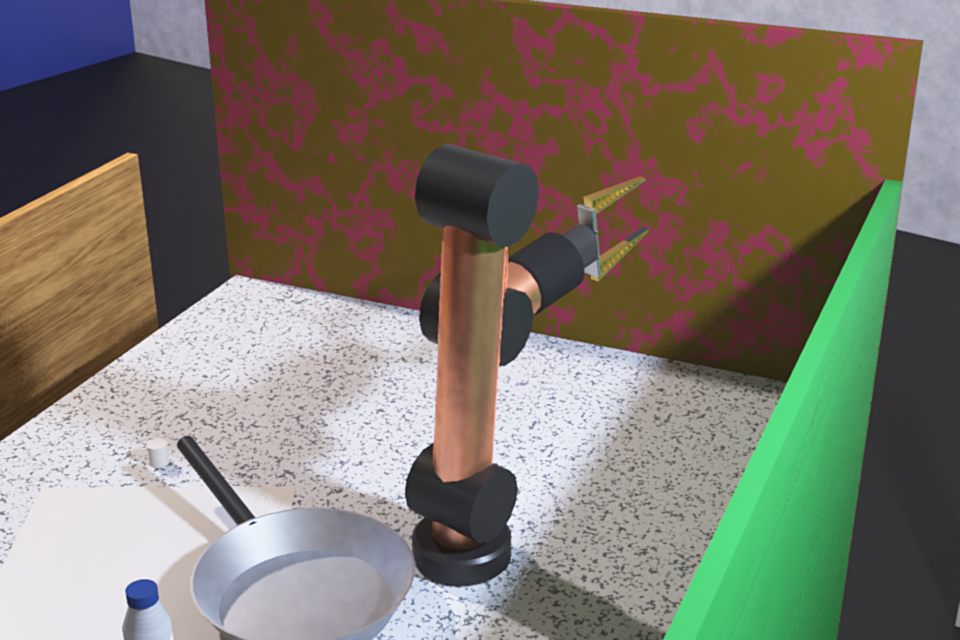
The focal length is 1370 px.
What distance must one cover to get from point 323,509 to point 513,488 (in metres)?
0.225

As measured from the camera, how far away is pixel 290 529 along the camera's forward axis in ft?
5.165

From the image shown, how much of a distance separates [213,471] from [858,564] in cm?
148.6

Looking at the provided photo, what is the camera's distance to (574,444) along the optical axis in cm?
178.8

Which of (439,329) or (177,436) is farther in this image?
(177,436)

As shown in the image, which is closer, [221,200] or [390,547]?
[390,547]

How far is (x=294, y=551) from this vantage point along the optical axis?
1573mm

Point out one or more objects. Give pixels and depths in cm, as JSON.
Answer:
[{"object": "cap", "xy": [157, 453], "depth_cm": 173.1}]

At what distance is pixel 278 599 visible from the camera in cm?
149.7

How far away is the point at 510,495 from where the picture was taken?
1.525 m

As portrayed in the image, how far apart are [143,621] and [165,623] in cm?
2.3

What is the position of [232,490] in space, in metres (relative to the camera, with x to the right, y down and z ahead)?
(-0.288, 0.198, 1.599)

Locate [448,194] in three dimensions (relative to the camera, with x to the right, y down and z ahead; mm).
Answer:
(-31, -125, 1365)

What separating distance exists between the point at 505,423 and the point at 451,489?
0.357 metres

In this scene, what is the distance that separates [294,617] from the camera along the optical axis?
4.821 ft

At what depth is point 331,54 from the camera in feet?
6.599

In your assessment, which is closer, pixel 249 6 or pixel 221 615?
pixel 221 615

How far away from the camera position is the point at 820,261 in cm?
183.9
